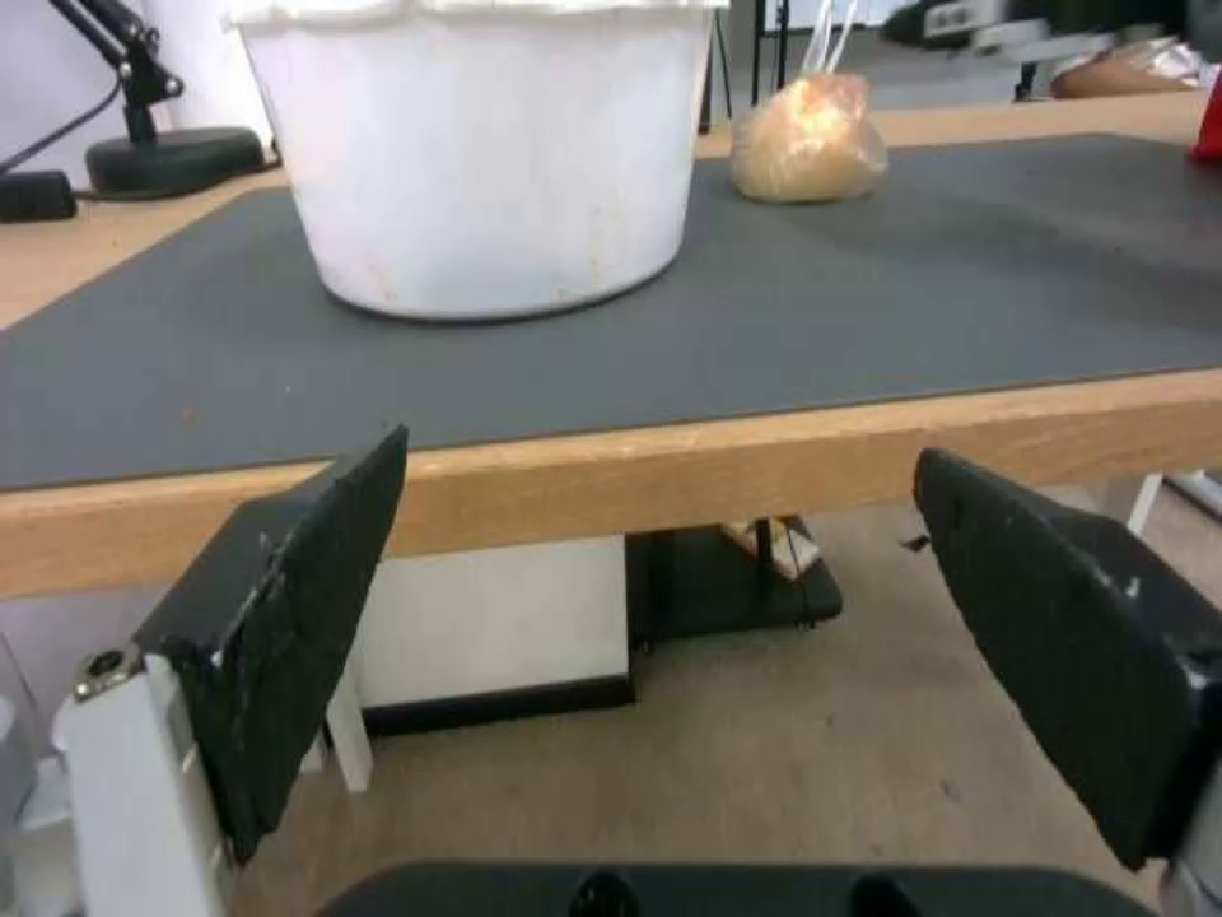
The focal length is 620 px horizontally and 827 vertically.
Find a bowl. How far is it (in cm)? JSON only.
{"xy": [484, 153], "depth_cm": 24.6}
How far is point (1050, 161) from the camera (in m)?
0.50
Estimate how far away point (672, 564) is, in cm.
133.1
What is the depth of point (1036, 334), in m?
0.27
